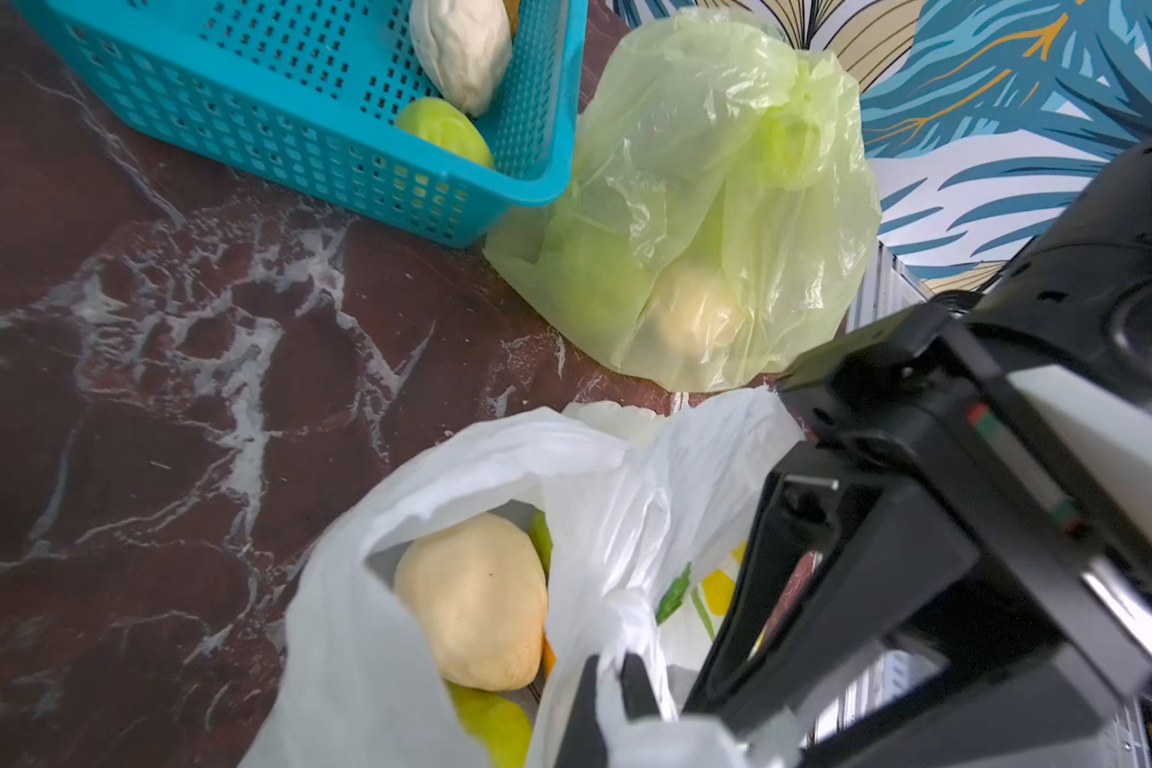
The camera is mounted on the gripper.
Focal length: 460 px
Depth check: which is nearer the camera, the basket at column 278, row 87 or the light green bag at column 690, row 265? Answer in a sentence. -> Between the basket at column 278, row 87 and the light green bag at column 690, row 265, the one more in the foreground is the basket.
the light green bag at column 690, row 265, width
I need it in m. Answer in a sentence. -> The estimated width of the light green bag at column 690, row 265 is 0.213 meters.
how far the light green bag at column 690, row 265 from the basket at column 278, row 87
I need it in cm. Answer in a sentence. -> The direct distance between the light green bag at column 690, row 265 and the basket at column 278, row 87 works out to 23.6 centimeters.
